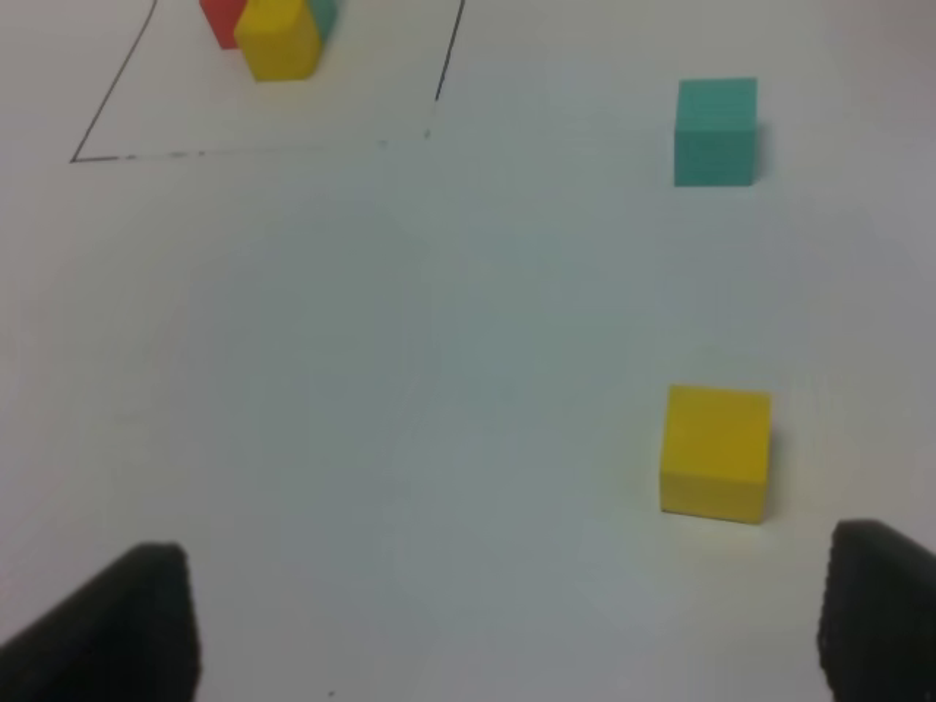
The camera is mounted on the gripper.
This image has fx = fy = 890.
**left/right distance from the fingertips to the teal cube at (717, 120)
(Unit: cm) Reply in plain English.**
The sideways correction needed to align the end effector with the teal cube at (717, 120) is 13.3 centimetres to the right.

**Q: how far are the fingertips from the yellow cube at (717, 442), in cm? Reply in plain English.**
The gap from the gripper tips to the yellow cube at (717, 442) is around 25.3 centimetres.

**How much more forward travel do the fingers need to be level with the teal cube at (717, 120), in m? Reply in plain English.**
The approach depth from the fingertips to the teal cube at (717, 120) is about 0.361 metres.

